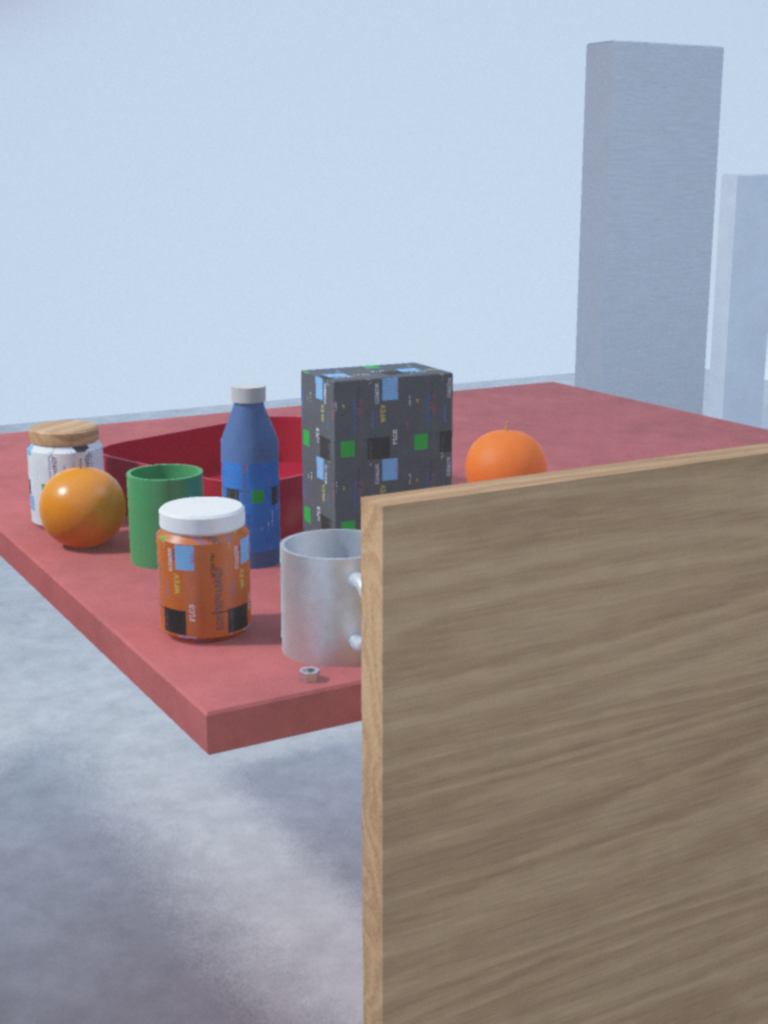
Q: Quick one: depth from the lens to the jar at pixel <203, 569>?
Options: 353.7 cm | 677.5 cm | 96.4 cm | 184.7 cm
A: 96.4 cm
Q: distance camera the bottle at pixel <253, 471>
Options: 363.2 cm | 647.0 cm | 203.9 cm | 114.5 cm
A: 114.5 cm
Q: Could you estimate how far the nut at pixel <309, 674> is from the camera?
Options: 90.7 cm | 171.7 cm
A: 90.7 cm
